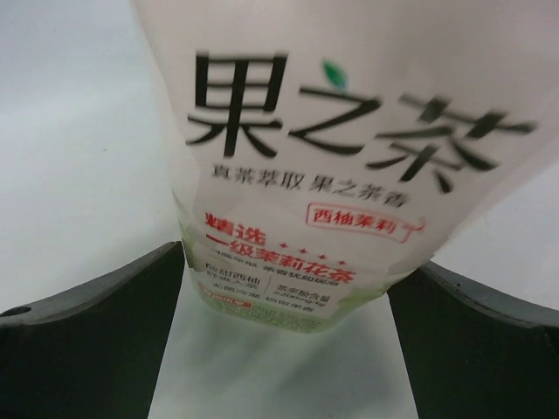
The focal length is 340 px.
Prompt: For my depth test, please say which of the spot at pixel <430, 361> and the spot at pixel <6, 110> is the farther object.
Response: the spot at pixel <6, 110>

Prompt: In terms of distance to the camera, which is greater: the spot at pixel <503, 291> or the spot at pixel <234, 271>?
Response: the spot at pixel <503, 291>

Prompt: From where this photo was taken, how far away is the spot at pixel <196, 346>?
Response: 0.16 m

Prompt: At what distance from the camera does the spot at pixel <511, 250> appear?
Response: 0.22 m

